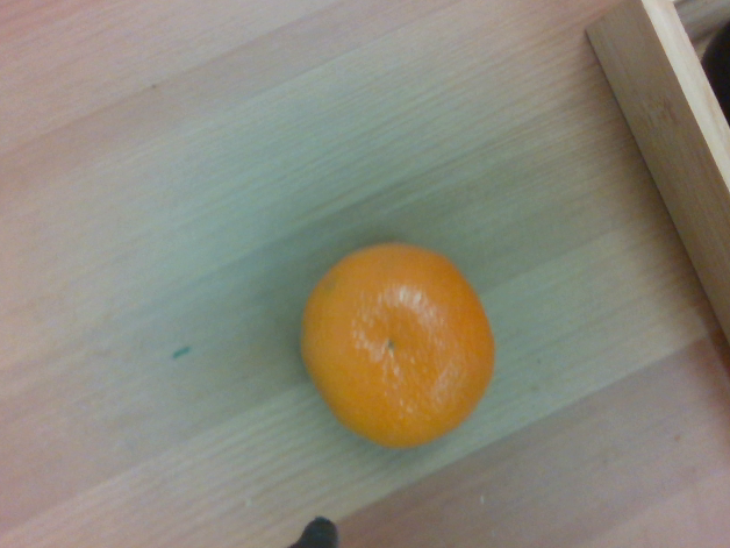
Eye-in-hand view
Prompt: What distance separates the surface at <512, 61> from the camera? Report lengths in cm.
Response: 22.4 centimetres

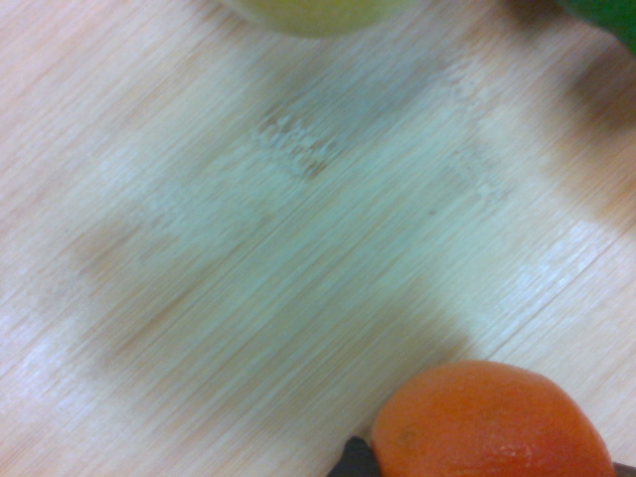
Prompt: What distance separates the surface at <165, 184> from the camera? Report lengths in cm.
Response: 15.5 centimetres

